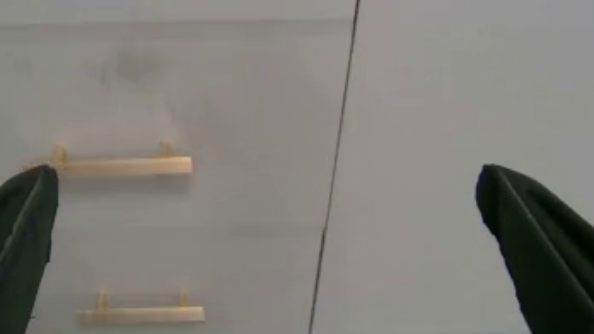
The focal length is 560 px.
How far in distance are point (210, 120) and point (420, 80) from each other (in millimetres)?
184

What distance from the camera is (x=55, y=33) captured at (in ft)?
1.385

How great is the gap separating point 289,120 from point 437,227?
229 millimetres

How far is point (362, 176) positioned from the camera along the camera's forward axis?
56.4cm

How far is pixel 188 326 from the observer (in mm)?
714

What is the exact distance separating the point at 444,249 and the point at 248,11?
0.372 m

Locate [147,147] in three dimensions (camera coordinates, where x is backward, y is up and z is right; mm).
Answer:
(-505, 18, -138)

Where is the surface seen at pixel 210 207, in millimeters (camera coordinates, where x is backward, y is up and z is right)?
(-565, -41, -88)

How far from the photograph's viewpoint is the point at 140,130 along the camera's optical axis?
49.2 centimetres

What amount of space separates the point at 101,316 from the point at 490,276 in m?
0.476

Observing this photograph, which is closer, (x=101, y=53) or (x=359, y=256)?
(x=101, y=53)

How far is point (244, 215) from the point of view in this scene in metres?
0.579

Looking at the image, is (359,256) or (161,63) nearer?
(161,63)

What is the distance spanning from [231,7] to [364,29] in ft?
0.354

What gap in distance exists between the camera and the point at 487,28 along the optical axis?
474 millimetres

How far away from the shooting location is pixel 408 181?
0.579m

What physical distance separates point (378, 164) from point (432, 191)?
2.96 inches

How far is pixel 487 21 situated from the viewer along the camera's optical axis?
1.540ft

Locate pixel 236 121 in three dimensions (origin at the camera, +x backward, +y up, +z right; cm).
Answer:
(-50.0, 4.0, -5.5)

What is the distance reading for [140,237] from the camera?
58.1cm
